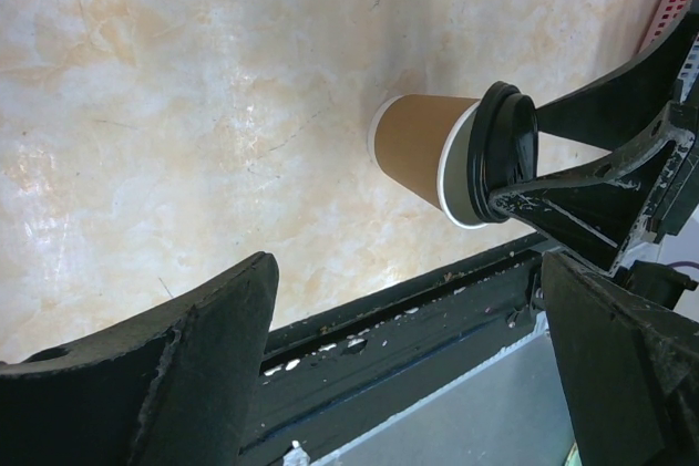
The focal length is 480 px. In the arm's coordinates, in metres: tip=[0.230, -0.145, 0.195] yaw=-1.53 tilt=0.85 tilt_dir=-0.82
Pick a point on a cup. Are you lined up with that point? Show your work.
Cup: at (421, 127)
Going straight down, the gripper lands at: (204, 149)
Error right in the picture ~ 0.117 m
Error up in the picture ~ 0.006 m
Picture right, in the arm's axes = (cos(yaw), sin(yaw)) = (cos(-1.53), sin(-1.53)) = (0.041, -0.999)
Picture up, in the arm's axes = (-sin(yaw), cos(yaw)) = (0.999, 0.041)
Move = error right * picture right + error up * picture up = 0.117 * (0.041, -0.999) + 0.006 * (0.999, 0.041) = (0.011, -0.117) m
New position = tip + move = (0.230, -0.145) + (0.011, -0.117) = (0.241, -0.262) m
Distance to move = sqrt(0.011**2 + (-0.117)**2) = 0.118 m
Lined up (within 0.02 m)? 0.118 >= 0.02, so no
